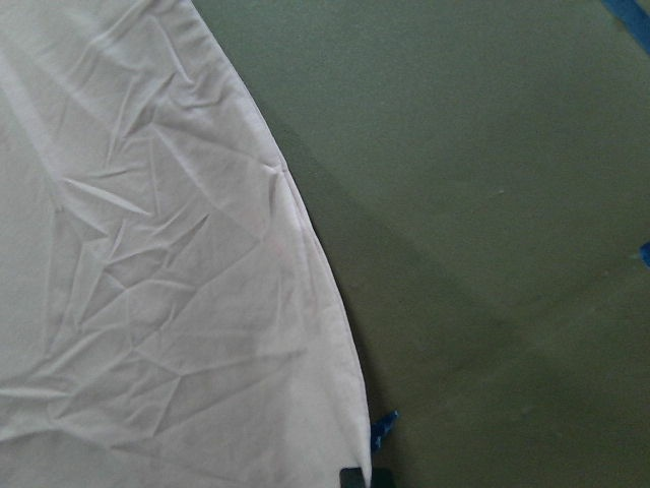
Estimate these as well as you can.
Does the spot at pixel (x=451, y=71) fall at a range of less than 400 millimetres from the camera? True or false?

true

farther from camera: the spot at pixel (x=459, y=449) or the spot at pixel (x=158, y=252)?

spot at pixel (x=158, y=252)

The spot at pixel (x=66, y=271) or the spot at pixel (x=568, y=239), which one's closer?

spot at pixel (x=568, y=239)

Report the point-to-point distance between the spot at pixel (x=568, y=239) and the spot at pixel (x=353, y=78). In mm, please. Just the number.

118

How far from the camera would you say the spot at pixel (x=537, y=165) is in mm? Just the number.

201

From this vantage point, how far off is the spot at pixel (x=353, y=78) in mm? Just the number.

220

